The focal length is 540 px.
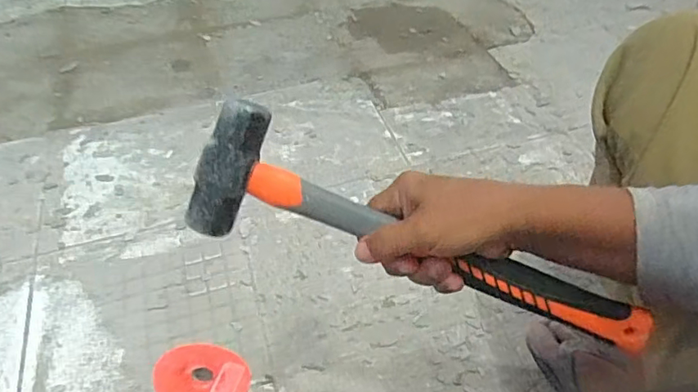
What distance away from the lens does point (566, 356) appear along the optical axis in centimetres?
64.9

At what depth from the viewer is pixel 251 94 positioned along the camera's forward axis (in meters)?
1.083

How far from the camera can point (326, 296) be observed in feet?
2.446

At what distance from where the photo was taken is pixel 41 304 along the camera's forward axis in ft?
2.430

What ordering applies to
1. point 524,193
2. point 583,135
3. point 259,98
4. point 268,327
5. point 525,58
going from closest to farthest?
point 524,193, point 268,327, point 583,135, point 259,98, point 525,58

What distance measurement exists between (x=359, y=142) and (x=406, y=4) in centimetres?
57.4

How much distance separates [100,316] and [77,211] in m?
0.221

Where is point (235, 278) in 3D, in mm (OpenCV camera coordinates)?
(-162, 119, 767)

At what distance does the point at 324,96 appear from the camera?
1.074 metres

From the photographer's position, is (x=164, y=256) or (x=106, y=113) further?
(x=106, y=113)

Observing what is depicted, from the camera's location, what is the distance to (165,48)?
1.210 metres

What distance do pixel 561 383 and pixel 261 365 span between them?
366 millimetres

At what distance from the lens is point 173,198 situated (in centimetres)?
87.8

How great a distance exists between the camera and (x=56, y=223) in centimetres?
84.9

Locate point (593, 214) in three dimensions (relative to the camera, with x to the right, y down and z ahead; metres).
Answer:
(0.170, 0.013, 0.372)

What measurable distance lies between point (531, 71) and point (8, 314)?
3.391 ft

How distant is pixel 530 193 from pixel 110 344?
576 millimetres

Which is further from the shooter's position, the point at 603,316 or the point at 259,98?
the point at 259,98

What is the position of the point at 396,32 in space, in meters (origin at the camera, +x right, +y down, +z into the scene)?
(0.112, -0.384, 1.254)

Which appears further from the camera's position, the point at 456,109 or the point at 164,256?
the point at 456,109

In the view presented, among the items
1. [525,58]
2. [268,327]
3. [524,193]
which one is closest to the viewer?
[524,193]

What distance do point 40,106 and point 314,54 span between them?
576 mm

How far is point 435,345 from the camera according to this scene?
0.693 meters
